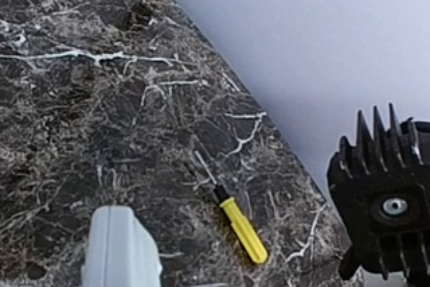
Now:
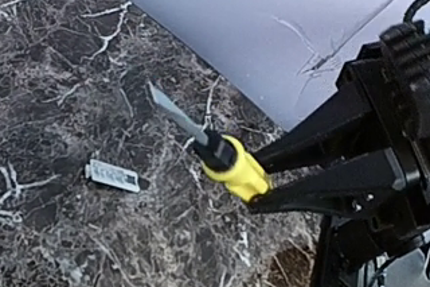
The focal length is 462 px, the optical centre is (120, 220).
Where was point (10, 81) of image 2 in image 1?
[157, 155]
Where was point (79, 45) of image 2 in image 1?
[219, 140]
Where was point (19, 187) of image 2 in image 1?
hidden
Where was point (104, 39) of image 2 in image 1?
[239, 141]
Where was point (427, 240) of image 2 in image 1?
out of view
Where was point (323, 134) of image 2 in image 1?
moved
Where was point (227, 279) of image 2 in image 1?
out of view
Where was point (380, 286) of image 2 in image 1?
out of view
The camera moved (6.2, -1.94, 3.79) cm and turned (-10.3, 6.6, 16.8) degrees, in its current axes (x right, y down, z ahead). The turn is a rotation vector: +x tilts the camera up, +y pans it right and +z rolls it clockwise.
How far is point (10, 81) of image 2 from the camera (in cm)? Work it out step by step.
Match in image 1: (157, 155)
Lens distortion: too large to triangulate
Estimated depth: about 44.8 cm
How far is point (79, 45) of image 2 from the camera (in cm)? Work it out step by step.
Match in image 1: (219, 140)
Lens distortion: too large to triangulate
Estimated depth: about 53.1 cm
